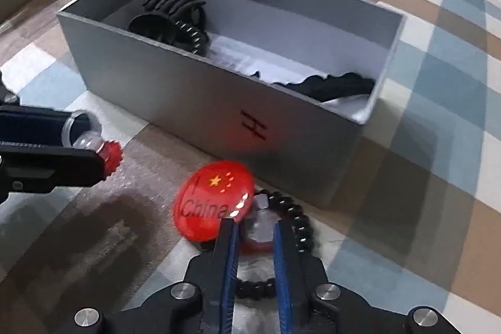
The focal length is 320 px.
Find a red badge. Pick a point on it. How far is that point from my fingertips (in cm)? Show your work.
Where the fingertips would meet: at (260, 234), depth ≈ 12.9 cm
Red badge: at (218, 192), depth ≈ 14.2 cm
Forward = object depth − fingertip depth = 14.2 − 12.9 = 1.3 cm
Right of the fingertips ≈ -1.9 cm
Down from the fingertips ≈ -1.6 cm
Distance = √(forward² + right² + down²) = √(1.3² + (-1.9)² + (-1.6)²) = 2.8 cm
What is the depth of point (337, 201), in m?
0.156
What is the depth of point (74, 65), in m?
0.220
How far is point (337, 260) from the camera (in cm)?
13.8
